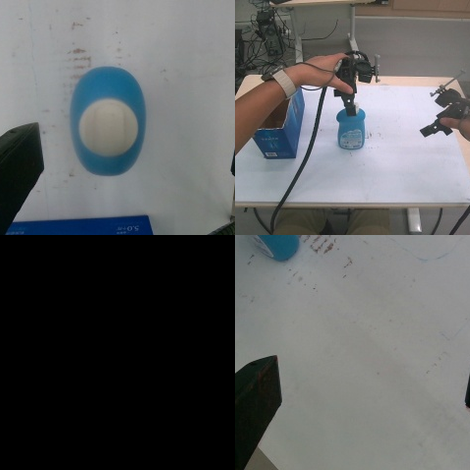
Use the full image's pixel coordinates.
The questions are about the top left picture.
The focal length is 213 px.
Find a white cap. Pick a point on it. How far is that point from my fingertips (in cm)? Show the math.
Where the fingertips would meet: at (133, 132), depth ≈ 11.4 cm
White cap: at (107, 127), depth ≈ 10.6 cm
Ahead = object depth - fingertip depth = 10.6 - 11.4 = -0.8 cm
Right of the fingertips ≈ -1.4 cm
Down from the fingertips ≈ -0.3 cm
Total distance = √(ahead² + right² + down²) = √((-0.8)² + (-1.4)² + (-0.3)²) = 1.6 cm
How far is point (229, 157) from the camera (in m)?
0.322
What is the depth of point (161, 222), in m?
0.337
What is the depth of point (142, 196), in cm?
32.8
